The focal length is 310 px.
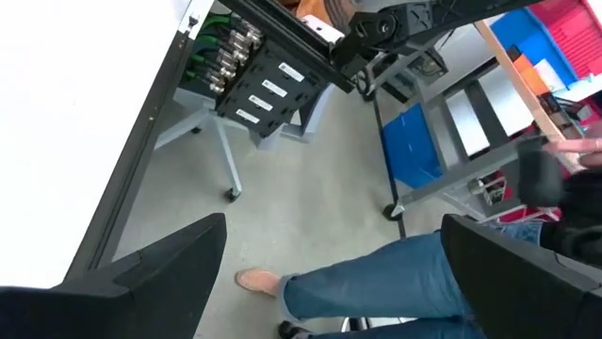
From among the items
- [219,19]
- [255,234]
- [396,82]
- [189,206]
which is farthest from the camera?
[396,82]

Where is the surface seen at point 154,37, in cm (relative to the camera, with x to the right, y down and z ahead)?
(-14.8, -13.4, 31.0)

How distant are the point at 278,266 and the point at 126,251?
58.0 centimetres

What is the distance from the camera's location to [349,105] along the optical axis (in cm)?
240.6

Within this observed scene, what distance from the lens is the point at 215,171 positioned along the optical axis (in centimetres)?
129.3

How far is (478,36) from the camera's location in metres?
2.69

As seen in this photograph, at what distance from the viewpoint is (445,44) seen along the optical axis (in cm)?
291.0

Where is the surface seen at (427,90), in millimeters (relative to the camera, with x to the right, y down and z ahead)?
(1140, -710, 2740)

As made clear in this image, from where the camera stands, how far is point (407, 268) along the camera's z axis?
2.344 ft

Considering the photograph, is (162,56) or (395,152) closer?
(162,56)

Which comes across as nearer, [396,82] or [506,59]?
[506,59]

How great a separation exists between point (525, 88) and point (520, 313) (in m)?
1.78

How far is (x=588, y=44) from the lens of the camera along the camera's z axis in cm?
168.4

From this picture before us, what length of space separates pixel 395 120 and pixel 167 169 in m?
1.95

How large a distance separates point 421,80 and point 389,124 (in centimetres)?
62.4

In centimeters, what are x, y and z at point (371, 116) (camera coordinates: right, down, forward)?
(59.9, -45.1, 258.6)

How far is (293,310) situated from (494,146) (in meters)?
2.00

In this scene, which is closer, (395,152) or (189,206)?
(189,206)

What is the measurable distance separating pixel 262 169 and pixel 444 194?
1156 millimetres

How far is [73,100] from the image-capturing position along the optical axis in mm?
229

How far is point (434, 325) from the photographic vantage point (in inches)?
27.54

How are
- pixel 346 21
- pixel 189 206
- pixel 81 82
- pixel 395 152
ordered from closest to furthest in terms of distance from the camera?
pixel 81 82
pixel 346 21
pixel 189 206
pixel 395 152

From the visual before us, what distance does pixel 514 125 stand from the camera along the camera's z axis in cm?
228.2
